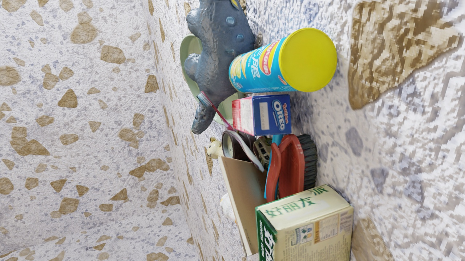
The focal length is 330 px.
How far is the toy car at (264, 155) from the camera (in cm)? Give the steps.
Opposite edges: (269, 137), (265, 170)
Real span ≈ 6.2 cm
Span in the image = sqrt((269 - 265)^2 + (170 - 137)^2) = 33 px
Distance = focal length * real span / span in the image = 330 * 6.2 / 33 = 62.0 cm
